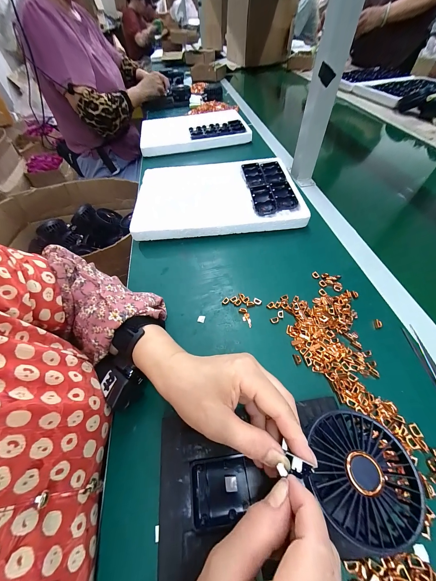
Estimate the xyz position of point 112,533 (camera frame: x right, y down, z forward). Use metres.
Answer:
(-0.101, 0.230, 0.204)

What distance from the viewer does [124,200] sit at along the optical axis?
77.4cm

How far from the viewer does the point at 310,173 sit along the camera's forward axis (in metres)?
0.54

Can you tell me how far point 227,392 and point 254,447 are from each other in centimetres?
4.3

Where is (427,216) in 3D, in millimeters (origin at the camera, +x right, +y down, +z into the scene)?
(646, -230, 662)

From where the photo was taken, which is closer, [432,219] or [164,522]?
[164,522]

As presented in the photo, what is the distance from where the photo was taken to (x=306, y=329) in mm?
295

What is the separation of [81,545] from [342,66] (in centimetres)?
77.3

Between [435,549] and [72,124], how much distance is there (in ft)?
5.39

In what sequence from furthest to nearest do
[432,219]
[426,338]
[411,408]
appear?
1. [432,219]
2. [426,338]
3. [411,408]

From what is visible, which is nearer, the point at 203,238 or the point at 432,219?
the point at 203,238

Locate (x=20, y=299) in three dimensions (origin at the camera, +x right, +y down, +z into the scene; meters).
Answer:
(-0.191, 0.008, 0.202)

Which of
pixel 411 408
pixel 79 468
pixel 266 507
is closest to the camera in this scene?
pixel 266 507

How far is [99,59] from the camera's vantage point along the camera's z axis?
1108 millimetres

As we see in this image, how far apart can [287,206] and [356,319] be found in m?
0.26

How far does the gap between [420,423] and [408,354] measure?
7.9 cm

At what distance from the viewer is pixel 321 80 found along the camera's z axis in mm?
418

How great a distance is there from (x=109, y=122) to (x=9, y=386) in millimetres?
1263

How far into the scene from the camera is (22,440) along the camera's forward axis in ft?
0.53

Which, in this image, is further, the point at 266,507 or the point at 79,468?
the point at 79,468

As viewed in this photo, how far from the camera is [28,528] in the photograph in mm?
152

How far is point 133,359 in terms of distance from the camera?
226 mm

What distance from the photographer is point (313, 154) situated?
521mm
